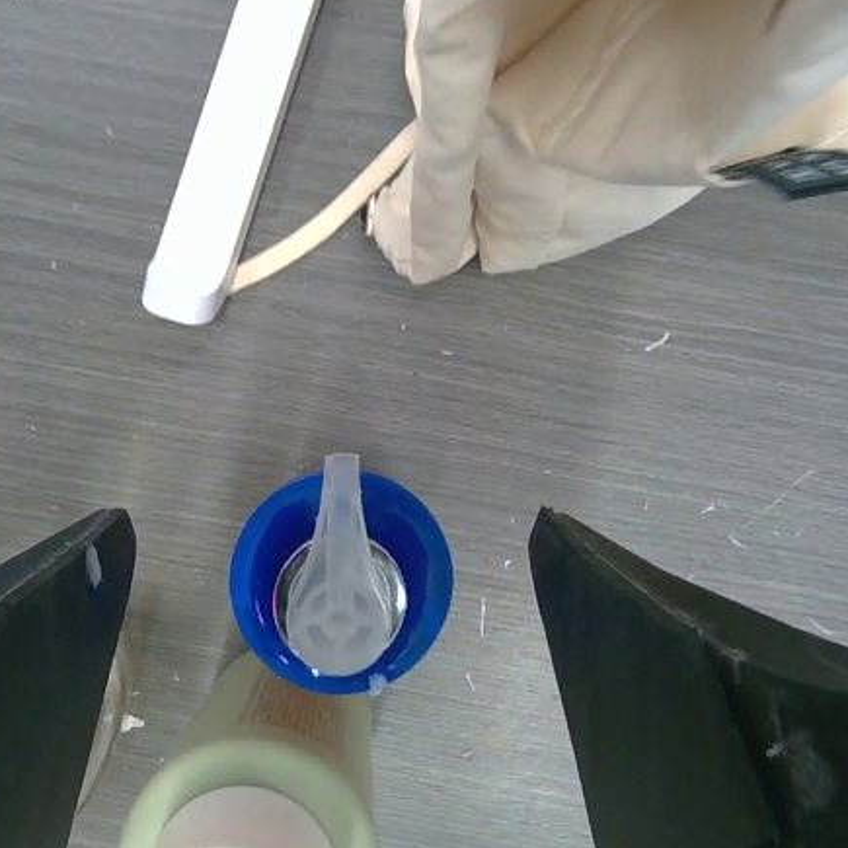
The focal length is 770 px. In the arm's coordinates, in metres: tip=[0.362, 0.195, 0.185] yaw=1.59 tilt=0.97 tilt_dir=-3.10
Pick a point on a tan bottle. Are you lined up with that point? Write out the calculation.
Tan bottle: at (258, 809)
Spot straight below the gripper: (330, 528)
Gap right in the picture ~ -0.018 m
Gap up in the picture ~ -0.067 m
Picture right, in the arm's axes = (cos(yaw), sin(yaw)) = (cos(1.59), sin(1.59)) = (-0.019, 1.000)
Picture up, in the arm's axes = (-sin(yaw), cos(yaw)) = (-1.000, -0.019)
Move = gap right * picture right + gap up * picture up = -0.018 * (-0.019, 1.000) + (-0.067) * (-1.000, -0.019) = (0.067, -0.017) m
Goal = tip + move = (0.362, 0.195) + (0.067, -0.017) = (0.429, 0.178) m
Distance to move = sqrt(0.067**2 + (-0.017)**2) = 0.069 m
Lined up (within 0.02 m)? 0.069 >= 0.02, so no
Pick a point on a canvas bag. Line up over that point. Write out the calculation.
Canvas bag: at (587, 92)
Spot straight below the gripper: (330, 528)
Gap right in the picture ~ 0.058 m
Gap up in the picture ~ 0.097 m
Picture right, in the arm's axes = (cos(yaw), sin(yaw)) = (cos(1.59), sin(1.59)) = (-0.019, 1.000)
Picture up, in the arm's axes = (-sin(yaw), cos(yaw)) = (-1.000, -0.019)
Move = gap right * picture right + gap up * picture up = 0.058 * (-0.019, 1.000) + 0.097 * (-1.000, -0.019) = (-0.098, 0.056) m
Goal = tip + move = (0.362, 0.195) + (-0.098, 0.056) = (0.264, 0.251) m
Distance to move = sqrt((-0.098)**2 + 0.056**2) = 0.113 m
Already lined up (within 0.02 m)? 0.113 >= 0.02, so no
